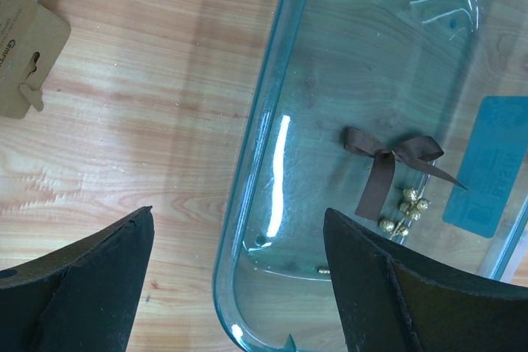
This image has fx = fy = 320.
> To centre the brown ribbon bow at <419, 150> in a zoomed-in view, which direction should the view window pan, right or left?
right
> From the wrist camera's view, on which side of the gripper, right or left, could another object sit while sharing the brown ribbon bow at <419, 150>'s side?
right
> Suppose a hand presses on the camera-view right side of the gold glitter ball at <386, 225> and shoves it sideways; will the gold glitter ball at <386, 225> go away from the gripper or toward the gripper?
toward the gripper
